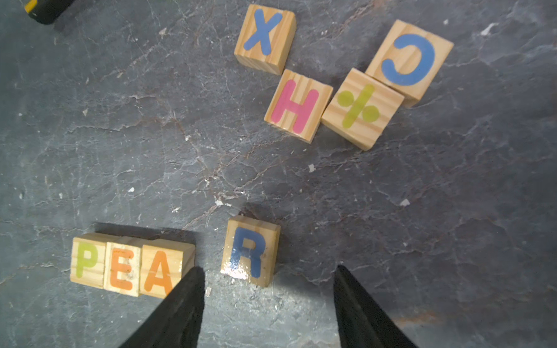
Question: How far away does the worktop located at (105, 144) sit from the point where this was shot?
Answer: Approx. 0.158 m

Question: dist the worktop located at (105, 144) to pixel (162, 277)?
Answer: Approx. 0.108 m

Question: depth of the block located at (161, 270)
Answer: Approx. 0.131 m

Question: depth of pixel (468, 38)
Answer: Approx. 0.114 m

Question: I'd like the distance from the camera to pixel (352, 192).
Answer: Approx. 0.125 m

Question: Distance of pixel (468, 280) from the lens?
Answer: Approx. 0.114 m

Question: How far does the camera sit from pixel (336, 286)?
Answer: Approx. 0.097 m

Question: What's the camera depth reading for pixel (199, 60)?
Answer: Approx. 0.144 m

